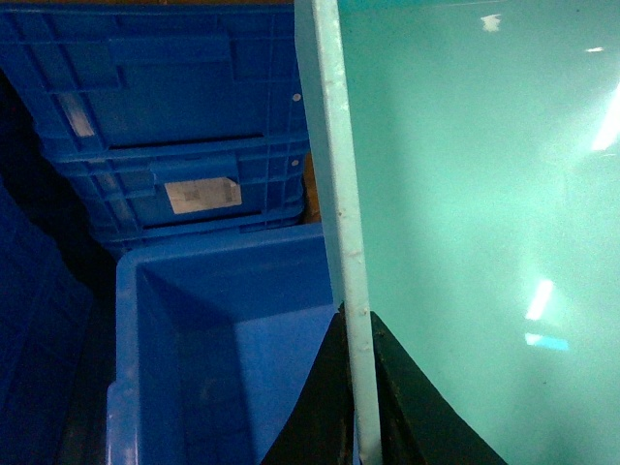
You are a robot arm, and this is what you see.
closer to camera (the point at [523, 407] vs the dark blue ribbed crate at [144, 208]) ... the point at [523, 407]
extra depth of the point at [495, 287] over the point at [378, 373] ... 9.4 cm
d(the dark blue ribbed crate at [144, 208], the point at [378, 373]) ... 50.5 cm
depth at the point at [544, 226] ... 17.6 cm
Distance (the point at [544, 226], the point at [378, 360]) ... 13.6 cm
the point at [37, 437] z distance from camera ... 48.3 cm
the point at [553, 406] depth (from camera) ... 16.8 cm
